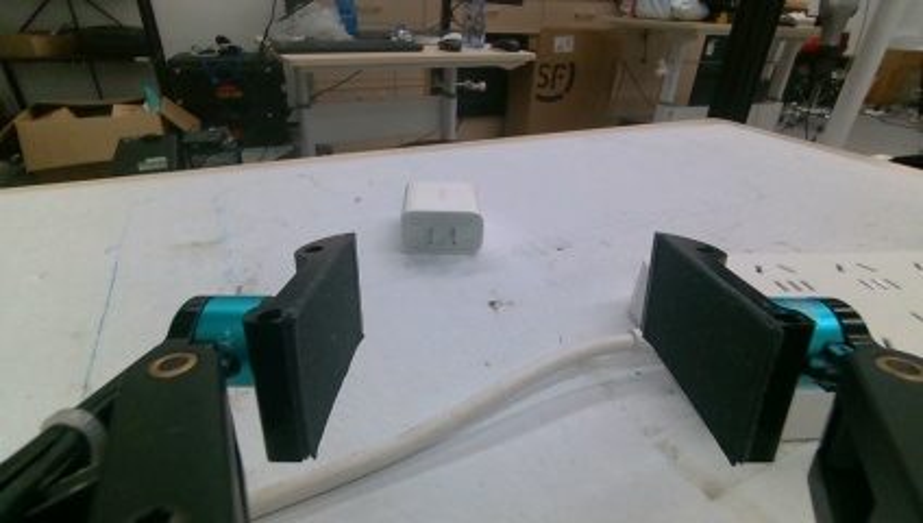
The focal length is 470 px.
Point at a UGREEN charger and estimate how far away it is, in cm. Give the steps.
Pixel: (440, 219)
Edges: (401, 217), (482, 217)
Span in pixels = 482 - 401 = 81 px
Physical span ≈ 4.5 cm
Depth = focal length · physical span / span in pixels = 470 · 4.5 / 81 = 26.1 cm
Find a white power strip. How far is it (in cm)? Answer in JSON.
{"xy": [874, 280], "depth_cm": 21.5}
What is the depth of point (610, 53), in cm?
254.2
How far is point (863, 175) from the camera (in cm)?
44.9
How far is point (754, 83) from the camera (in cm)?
131.4
